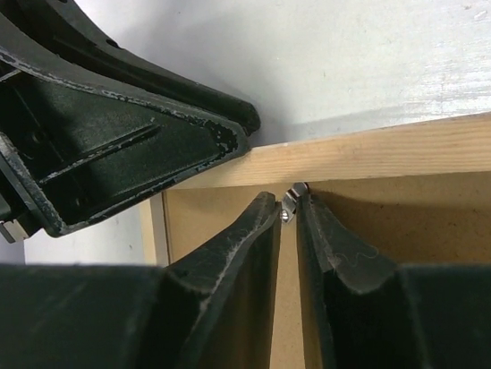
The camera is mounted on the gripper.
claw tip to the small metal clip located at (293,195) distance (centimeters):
0.3
